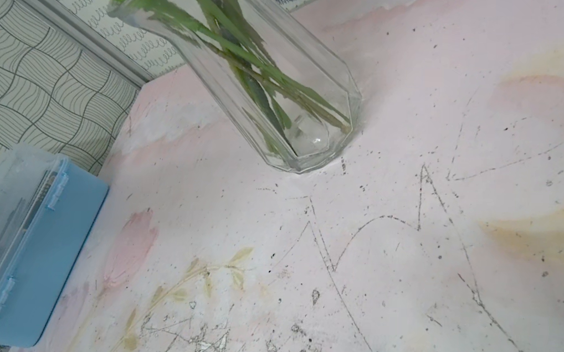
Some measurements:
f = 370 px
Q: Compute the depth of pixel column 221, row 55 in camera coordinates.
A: roughly 11.2 in
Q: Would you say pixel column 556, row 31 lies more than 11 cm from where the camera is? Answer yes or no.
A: yes
